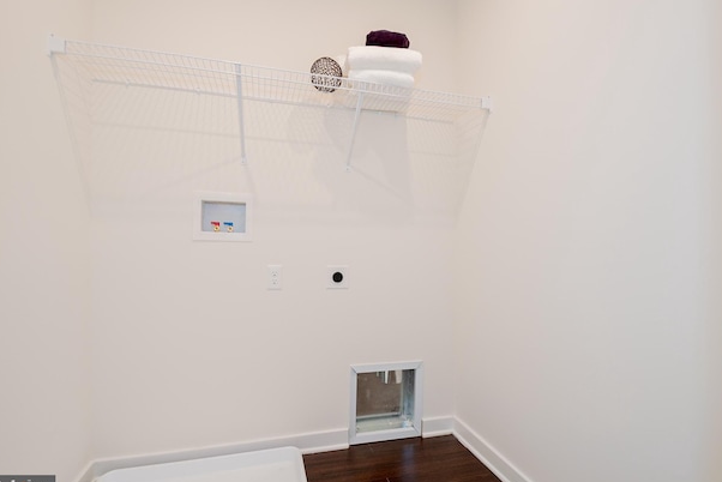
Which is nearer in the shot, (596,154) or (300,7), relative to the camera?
(596,154)

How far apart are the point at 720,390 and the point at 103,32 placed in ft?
8.43

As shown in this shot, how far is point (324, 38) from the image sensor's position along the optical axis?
1.76 m

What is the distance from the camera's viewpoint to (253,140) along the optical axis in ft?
5.42

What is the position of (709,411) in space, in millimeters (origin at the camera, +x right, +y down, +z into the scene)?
(909, 447, 850)

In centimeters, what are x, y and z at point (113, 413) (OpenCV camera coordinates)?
(-117, 81, 149)

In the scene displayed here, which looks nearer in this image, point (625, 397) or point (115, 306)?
point (625, 397)

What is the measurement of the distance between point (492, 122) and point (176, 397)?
2104mm

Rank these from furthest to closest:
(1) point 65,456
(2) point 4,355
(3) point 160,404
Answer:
(3) point 160,404 > (1) point 65,456 > (2) point 4,355

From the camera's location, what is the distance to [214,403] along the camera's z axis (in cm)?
160

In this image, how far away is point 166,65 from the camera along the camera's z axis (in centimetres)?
150

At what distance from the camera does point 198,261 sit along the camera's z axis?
5.19ft

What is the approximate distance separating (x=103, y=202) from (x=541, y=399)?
7.00ft

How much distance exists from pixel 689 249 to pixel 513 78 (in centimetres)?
104

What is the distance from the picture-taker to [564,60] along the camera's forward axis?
4.26 ft

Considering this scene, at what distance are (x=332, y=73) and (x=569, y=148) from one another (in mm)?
1130

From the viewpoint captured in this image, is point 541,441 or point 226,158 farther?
point 226,158

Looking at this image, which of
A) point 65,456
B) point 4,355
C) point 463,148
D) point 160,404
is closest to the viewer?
point 4,355

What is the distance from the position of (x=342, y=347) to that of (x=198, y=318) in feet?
2.49

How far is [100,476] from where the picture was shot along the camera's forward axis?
1.44m

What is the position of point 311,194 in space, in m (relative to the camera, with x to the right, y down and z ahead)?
(-0.27, -0.25, 1.74)

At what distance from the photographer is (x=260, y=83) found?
1.65 m

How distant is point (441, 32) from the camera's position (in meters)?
1.98
